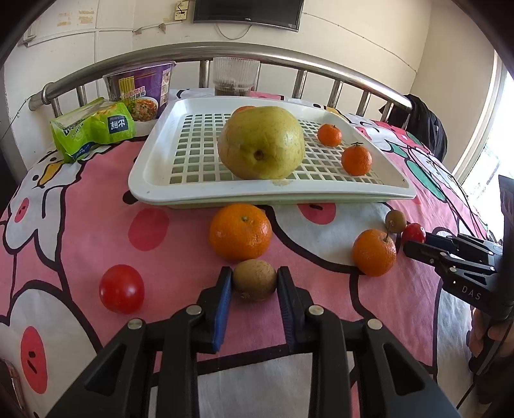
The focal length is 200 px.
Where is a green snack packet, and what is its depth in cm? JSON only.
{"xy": [102, 122], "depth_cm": 17.9}
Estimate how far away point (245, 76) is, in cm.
28.0
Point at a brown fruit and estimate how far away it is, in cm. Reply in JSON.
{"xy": [254, 277], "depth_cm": 10.9}
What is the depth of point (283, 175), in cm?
14.4
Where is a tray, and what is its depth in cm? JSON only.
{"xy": [177, 168], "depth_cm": 17.9}
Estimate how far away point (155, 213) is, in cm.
15.2
